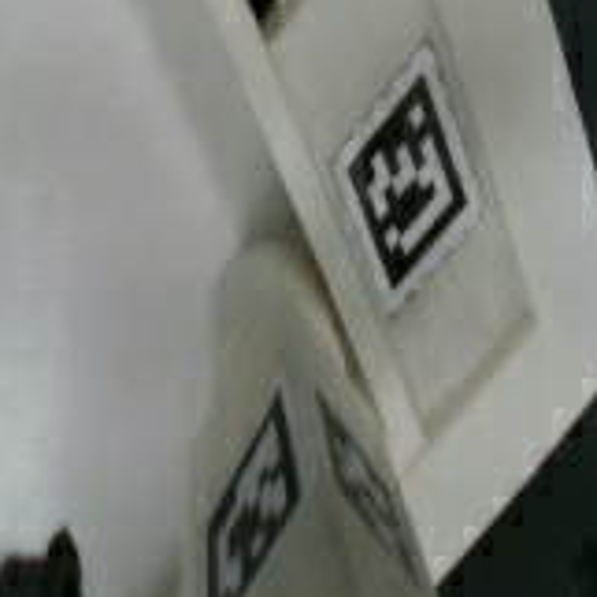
The spot at (520,257): more than 19 cm from the lens or not? Return JSON.
=> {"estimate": false}
distance from the spot at (139,450) to the spot at (372,187) in cm? Return JSON.
=> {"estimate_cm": 7.7}
Please tell me the depth of the spot at (380,342) as seen from the camera. Give it in cm. Return JSON.
=> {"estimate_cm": 13.5}
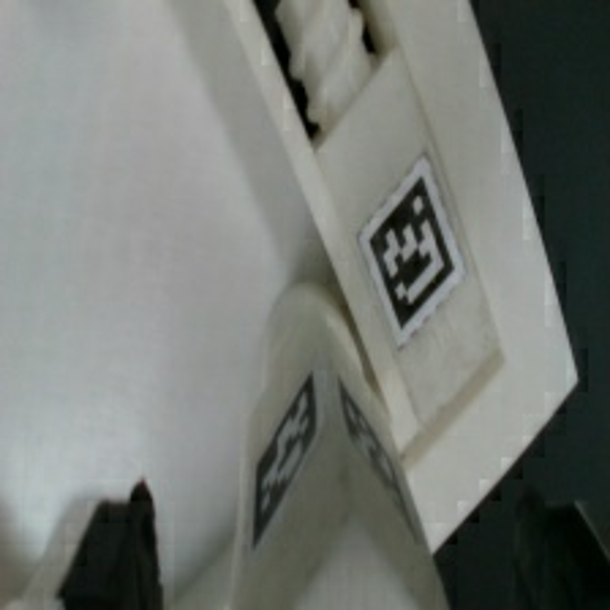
The spot at (477,281): more than 10 cm from the lens or not? Return JSON.
=> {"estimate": true}
distance from the spot at (385,208) to the spot at (175,123) in cm? Return JSON.
=> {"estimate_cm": 7.2}
Please tell me the depth of the spot at (175,123) as seen from the camera. Give it in cm. Return JSON.
=> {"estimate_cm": 14.6}
